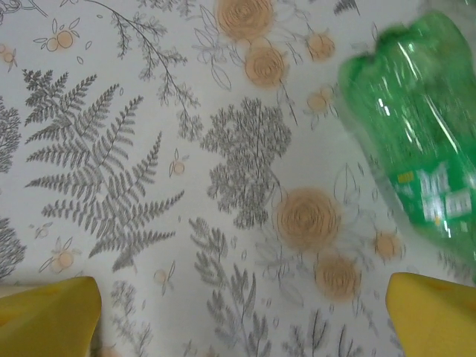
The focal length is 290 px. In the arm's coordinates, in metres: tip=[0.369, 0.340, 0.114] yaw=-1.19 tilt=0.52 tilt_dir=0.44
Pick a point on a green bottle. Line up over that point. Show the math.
Green bottle: at (416, 149)
Where the gripper would land: (246, 244)
Gap right in the image ≈ 0.088 m
Gap up in the image ≈ 0.052 m
Image right, in the arm's axes = (cos(yaw), sin(yaw)) = (cos(-1.19), sin(-1.19)) = (0.372, -0.928)
Image up, in the arm's axes = (-sin(yaw), cos(yaw)) = (0.928, 0.372)
Move = gap right × image right + gap up × image up = 0.088 × (0.372, -0.928) + 0.052 × (0.928, 0.372) = (0.081, -0.062) m
Target = tip + move = (0.369, 0.340) + (0.081, -0.062) = (0.450, 0.278) m
Length of the move = √(0.081² + (-0.062)²) = 0.102 m
Lined up before the move (within 0.02 m)? 0.102 ≥ 0.02, so no
